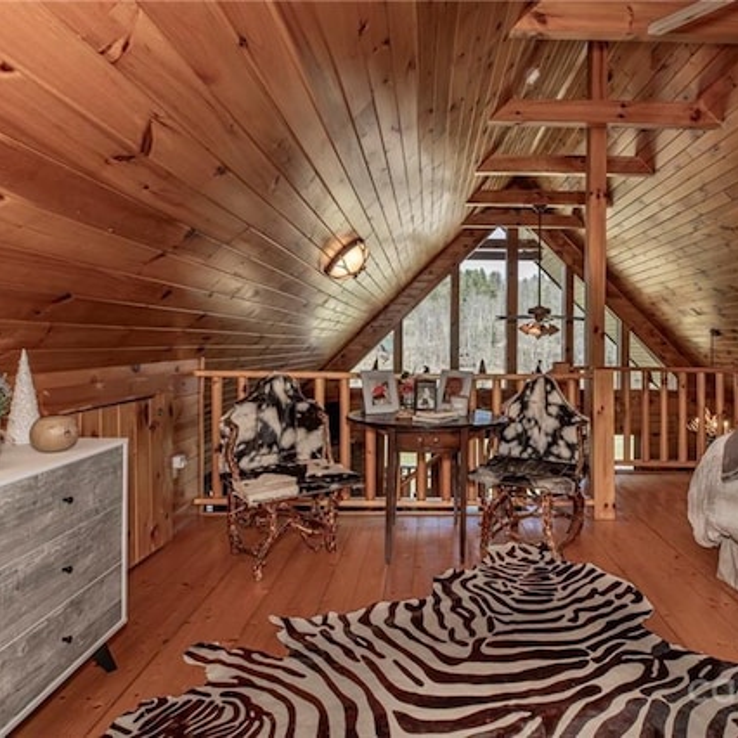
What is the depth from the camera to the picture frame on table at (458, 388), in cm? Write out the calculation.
Opposite edges: (456, 370), (456, 411)
True span across the view ≈ 22.5 cm
Apparent span = 411 - 370 = 41 px
Focal length ≈ 580 px
Depth = focal length · true span / apparent span = 580 · 22.5 / 41 = 318.3 cm
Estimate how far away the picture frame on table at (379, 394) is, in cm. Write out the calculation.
Opposite edges: (379, 370), (379, 415)
True span across the view ≈ 24.9 cm
Apparent span = 415 - 370 = 45 px
Depth = focal length · true span / apparent span = 580 · 24.9 / 45 = 320.9 cm
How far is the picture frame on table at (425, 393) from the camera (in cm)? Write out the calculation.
Opposite edges: (425, 375), (425, 411)
True span across the view ≈ 19.5 cm
Apparent span = 411 - 375 = 36 px
Depth = focal length · true span / apparent span = 580 · 19.5 / 36 = 314.2 cm
